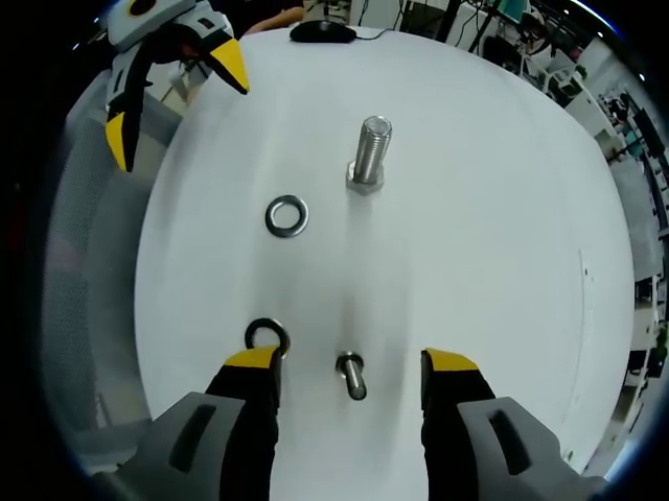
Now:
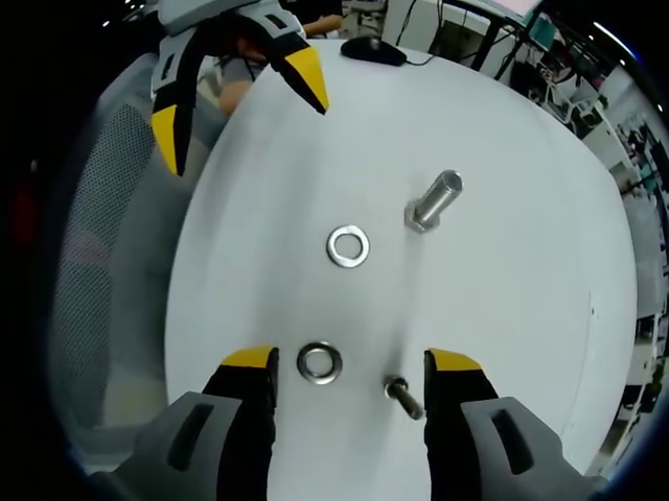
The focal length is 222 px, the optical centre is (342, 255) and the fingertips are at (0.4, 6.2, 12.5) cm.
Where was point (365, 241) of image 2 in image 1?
[304, 208]
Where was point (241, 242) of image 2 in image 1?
[192, 228]
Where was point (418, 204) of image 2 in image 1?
[355, 162]
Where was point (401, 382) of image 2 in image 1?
[355, 358]
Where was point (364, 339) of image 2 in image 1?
[311, 313]
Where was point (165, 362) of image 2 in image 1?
[138, 358]
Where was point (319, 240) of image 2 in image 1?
[260, 214]
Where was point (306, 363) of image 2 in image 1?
[254, 342]
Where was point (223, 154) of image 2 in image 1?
[178, 151]
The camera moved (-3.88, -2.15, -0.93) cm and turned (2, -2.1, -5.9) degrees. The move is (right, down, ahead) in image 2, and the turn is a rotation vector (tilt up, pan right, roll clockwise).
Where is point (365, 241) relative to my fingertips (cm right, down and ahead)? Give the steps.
Same point in image 1: (304, 208)
Lens distortion: small
Without the rotation = (304, 208) rotated by (-2, 2.1, 5.9) degrees = (317, 213)
Disparity in x = 317 - 365 = -48 px
Pixels from centre = 317 - 342 = -25 px
Depth = (focal length * move right - pixels from centre * move ahead) / disparity = (222 * (-3.88) - (-25) * (-0.93)) / (-48) = (-861.36 - 23.25) / (-48) = -884.61 / (-48) = 18.4 cm
Right of the camera = (x - centre x) * depth / focal length = (365 - 342) * 18.4 / 222 = 1.9 cm
Down from the camera = (y - centre y) * depth / focal length = (241 - 255) * 18.4 / 222 = -1.2 cm
From the fingertips = (right, down, depth) - fingertips = (1.9, -1.2, 18.4) - (0.4, 6.2, 12.5) = (1.5, -7.4, 5.9) cm
Between the fingers? no
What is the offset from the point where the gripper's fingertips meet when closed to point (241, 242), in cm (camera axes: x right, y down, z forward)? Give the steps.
Same point in image 1: (192, 228)
Lens distortion: too large to triangulate
Depth by eye ≈ 18.2 cm
Right of the camera ≈ -8.9 cm
Down from the camera ≈ -1.1 cm
From the fingertips = (right, down, depth) - fingertips = (-8.9, -1.1, 18.2) - (0.4, 6.2, 12.5) = (-9.3, -7.3, 5.7) cm
Between the fingers? no
